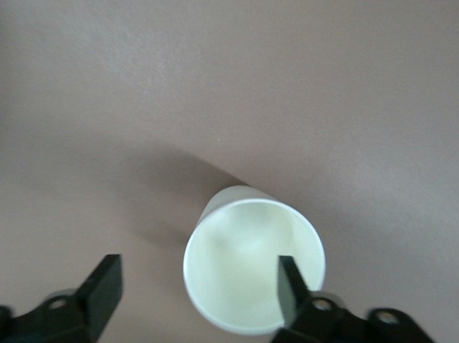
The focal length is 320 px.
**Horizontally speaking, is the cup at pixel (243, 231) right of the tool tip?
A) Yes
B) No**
A

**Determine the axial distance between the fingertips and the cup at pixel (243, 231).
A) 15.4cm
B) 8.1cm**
B

